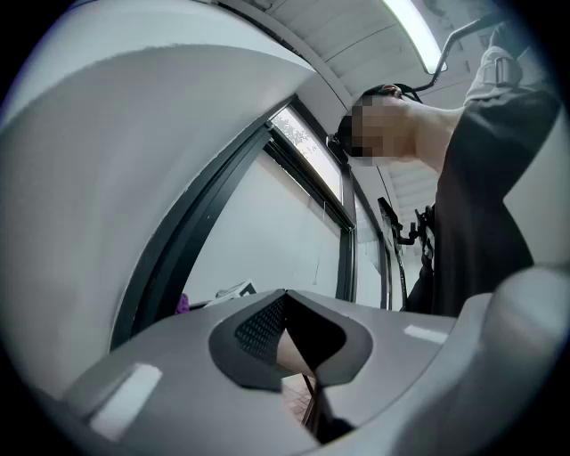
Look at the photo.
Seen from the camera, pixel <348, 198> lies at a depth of 116.2 cm.
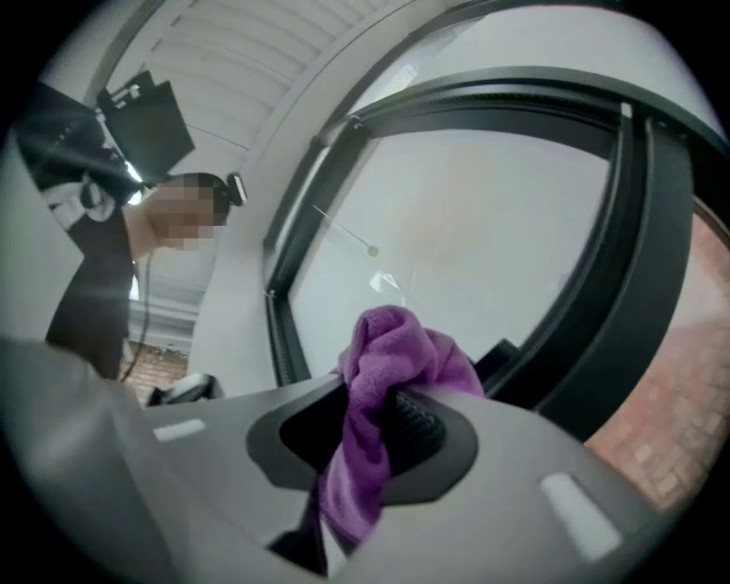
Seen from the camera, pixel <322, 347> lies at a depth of 50.7 cm.
